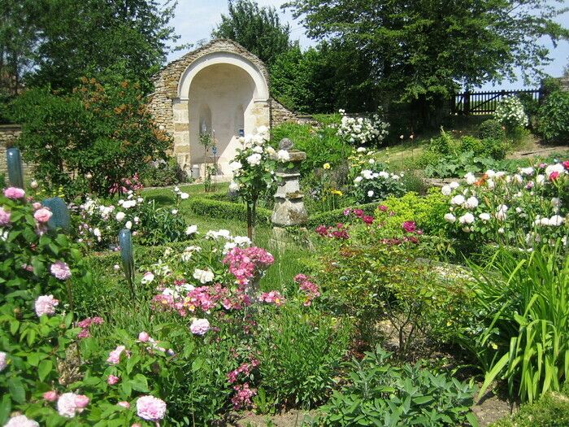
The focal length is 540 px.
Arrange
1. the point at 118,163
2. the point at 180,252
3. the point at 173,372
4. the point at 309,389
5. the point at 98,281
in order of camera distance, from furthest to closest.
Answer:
the point at 118,163 > the point at 180,252 > the point at 98,281 > the point at 309,389 > the point at 173,372

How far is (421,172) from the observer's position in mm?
11461

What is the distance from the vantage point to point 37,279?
2254 millimetres

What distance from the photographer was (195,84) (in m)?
16.9

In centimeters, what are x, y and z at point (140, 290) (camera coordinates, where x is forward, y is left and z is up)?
(436, 117, -63)

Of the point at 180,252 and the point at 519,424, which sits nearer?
the point at 519,424

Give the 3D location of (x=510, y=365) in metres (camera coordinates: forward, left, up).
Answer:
(3.22, -1.35, -0.91)

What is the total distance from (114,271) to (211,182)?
32.5ft

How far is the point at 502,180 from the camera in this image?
15.9 ft

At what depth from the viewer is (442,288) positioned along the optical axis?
3436 millimetres

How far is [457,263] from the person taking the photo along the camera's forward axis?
5852 millimetres

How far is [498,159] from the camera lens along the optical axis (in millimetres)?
13219

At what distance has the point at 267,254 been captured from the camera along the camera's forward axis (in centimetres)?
373

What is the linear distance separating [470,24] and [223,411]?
56.3ft

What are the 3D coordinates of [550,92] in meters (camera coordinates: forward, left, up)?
(18.02, -8.94, 4.07)

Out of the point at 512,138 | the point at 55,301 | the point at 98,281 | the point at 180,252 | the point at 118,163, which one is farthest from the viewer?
the point at 512,138

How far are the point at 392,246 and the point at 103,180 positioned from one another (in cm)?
719

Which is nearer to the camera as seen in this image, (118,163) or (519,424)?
(519,424)

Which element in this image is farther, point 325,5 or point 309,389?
point 325,5

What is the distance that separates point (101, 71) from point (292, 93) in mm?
7514

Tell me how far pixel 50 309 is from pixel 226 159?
15770mm

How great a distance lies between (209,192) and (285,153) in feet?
23.6

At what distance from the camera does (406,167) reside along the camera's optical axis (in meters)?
12.3
